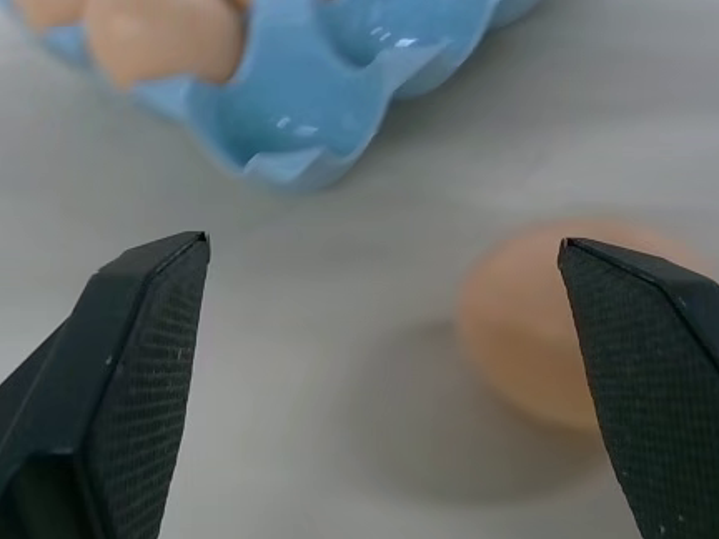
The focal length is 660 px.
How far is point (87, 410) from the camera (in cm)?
6.0
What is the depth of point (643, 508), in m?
0.078
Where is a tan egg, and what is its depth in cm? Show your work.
Pixel: (157, 22)
Edge pixels: (87, 30), (240, 20)
Apparent span = √((240 - 87)² + (30 - 20)²) = 153 px
True span ≈ 4.3 cm
Depth = focal length · true span / apparent span = 660 · 4.3 / 153 = 18.5 cm
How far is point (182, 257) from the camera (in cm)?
9.0
